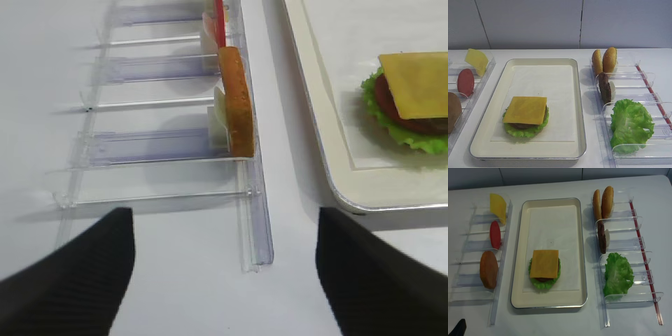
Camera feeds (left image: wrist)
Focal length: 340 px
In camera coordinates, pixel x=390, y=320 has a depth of 0.07 m.
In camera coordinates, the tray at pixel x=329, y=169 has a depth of 0.31 m.
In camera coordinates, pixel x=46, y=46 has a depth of 0.45 m.
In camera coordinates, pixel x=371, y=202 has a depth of 0.30 m.
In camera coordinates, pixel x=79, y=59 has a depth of 0.43 m.
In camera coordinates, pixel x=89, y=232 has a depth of 0.10 m.
